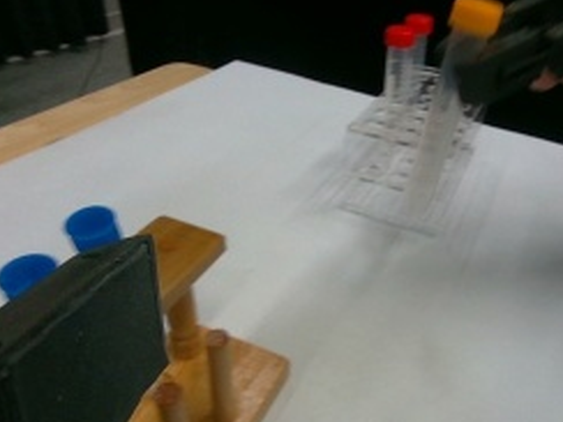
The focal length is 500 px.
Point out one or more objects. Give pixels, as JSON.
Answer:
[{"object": "clear plastic rack", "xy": [391, 176]}]

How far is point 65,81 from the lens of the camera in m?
2.235

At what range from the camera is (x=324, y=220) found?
0.389 meters

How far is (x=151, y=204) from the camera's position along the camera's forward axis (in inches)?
15.97

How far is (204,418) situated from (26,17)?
249.2cm

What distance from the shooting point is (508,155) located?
481mm

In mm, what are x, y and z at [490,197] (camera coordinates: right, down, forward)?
(182, -13, 418)

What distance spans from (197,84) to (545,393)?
19.27 inches

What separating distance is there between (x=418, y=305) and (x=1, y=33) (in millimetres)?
2432

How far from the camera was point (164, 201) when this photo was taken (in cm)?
40.8

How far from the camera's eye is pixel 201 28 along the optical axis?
1.505m

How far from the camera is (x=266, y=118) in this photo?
1.751 feet

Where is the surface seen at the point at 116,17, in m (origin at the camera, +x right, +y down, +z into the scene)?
(-0.821, -0.984, 2.757)

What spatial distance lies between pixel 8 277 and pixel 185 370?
0.396 feet

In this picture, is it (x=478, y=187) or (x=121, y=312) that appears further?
(x=478, y=187)

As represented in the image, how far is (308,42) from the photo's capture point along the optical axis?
4.029ft

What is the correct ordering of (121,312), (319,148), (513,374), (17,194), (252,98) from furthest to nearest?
(252,98)
(319,148)
(17,194)
(513,374)
(121,312)

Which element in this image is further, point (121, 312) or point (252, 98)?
point (252, 98)
